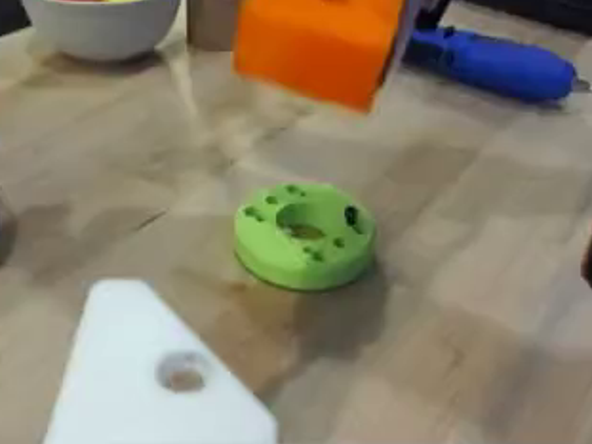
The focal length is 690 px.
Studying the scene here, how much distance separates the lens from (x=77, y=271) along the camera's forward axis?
0.413 metres

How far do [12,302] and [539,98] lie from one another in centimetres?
46.3

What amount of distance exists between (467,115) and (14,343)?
1.350ft

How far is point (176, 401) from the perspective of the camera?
0.414 ft

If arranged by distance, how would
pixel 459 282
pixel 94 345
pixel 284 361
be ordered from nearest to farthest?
pixel 94 345
pixel 284 361
pixel 459 282

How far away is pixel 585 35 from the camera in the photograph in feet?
2.507

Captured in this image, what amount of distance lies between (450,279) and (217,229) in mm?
151

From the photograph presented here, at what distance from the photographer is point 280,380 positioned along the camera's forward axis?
36.1 centimetres

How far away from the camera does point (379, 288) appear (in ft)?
1.384

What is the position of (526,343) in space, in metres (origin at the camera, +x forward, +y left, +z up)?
(0.394, -0.128, -0.068)

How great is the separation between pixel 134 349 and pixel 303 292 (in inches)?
11.06

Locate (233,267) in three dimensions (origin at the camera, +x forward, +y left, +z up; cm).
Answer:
(42.6, 3.9, -2.8)

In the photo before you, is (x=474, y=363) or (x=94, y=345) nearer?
(x=94, y=345)

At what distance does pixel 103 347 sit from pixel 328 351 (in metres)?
0.254

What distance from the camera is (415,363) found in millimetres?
378

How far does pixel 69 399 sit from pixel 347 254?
29.5 centimetres

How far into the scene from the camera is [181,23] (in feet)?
2.361

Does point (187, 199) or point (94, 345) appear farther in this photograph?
point (187, 199)

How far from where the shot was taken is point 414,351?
384mm

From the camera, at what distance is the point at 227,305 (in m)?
0.401

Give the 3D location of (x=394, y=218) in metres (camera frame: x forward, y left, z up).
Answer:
(0.478, -0.068, 0.003)

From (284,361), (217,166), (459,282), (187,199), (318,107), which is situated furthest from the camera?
(318,107)
